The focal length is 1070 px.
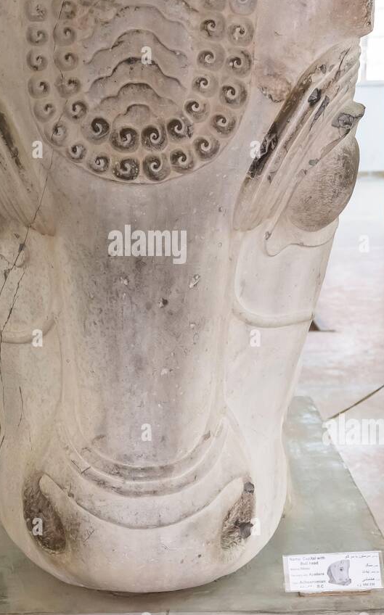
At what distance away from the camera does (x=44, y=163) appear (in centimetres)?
181

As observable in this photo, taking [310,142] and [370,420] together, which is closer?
[310,142]

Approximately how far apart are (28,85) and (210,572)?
903mm

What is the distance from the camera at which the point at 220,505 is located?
1.85 metres

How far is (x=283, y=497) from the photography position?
2.03 m

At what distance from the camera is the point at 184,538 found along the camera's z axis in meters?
1.83

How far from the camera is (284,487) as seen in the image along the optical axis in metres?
2.04

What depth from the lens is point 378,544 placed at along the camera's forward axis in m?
2.17

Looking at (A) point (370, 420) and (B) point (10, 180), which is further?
(A) point (370, 420)

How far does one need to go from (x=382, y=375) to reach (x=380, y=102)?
11466 millimetres

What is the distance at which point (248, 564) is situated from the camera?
209 centimetres

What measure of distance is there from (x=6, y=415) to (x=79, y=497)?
0.82 feet

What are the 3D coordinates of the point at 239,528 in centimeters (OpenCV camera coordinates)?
(8, 38, 187)

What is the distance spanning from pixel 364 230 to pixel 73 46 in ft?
31.4

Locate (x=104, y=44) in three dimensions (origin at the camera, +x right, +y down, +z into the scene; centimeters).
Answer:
(-15, -44, 176)

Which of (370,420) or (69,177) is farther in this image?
(370,420)

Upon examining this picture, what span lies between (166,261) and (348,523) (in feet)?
2.66

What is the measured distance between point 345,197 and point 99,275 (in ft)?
1.53

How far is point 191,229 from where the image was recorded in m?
1.80

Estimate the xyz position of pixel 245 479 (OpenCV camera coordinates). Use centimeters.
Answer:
(9, 30, 187)

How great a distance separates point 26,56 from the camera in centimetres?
180
